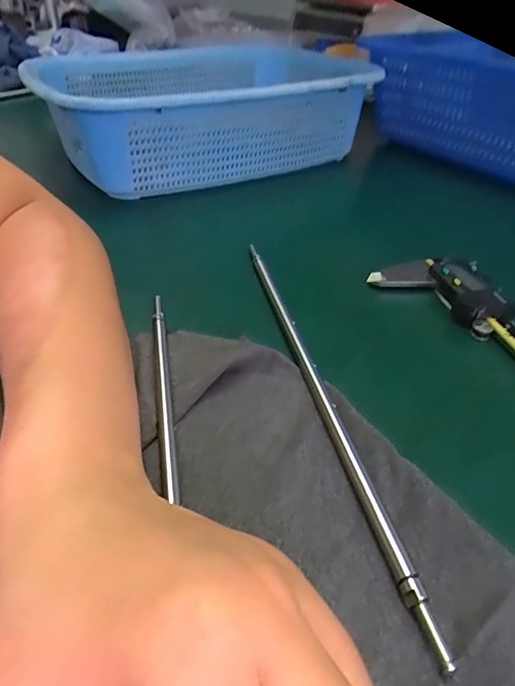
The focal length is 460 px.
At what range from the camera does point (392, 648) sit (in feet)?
0.485

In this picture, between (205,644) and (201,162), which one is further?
(201,162)

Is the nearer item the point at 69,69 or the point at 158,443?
the point at 158,443

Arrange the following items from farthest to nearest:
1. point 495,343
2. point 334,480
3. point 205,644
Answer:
point 495,343
point 334,480
point 205,644

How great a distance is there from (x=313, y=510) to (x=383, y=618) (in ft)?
0.146

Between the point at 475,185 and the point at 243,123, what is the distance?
0.247m

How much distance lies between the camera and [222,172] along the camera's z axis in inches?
16.94

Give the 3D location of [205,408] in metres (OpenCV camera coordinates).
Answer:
(-0.025, 0.032, 0.225)

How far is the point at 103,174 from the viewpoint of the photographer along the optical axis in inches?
15.94

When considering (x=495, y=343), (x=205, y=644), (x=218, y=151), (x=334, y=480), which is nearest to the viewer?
(x=205, y=644)

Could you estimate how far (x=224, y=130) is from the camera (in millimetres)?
396

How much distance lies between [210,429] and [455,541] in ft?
0.361

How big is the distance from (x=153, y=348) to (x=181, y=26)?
85.2 cm

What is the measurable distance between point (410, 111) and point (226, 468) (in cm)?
40.3

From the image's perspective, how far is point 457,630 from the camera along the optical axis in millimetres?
151

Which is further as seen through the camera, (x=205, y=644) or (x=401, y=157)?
(x=401, y=157)

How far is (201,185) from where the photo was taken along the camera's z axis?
43.6 centimetres

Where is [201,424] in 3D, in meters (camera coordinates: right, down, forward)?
(-0.026, 0.038, 0.219)

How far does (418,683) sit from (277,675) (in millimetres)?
68

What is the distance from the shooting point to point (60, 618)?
0.106 meters

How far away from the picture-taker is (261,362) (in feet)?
0.794

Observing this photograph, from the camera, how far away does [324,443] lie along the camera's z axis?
210 mm

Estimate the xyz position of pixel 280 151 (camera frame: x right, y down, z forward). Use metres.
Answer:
(0.022, -0.183, 0.442)
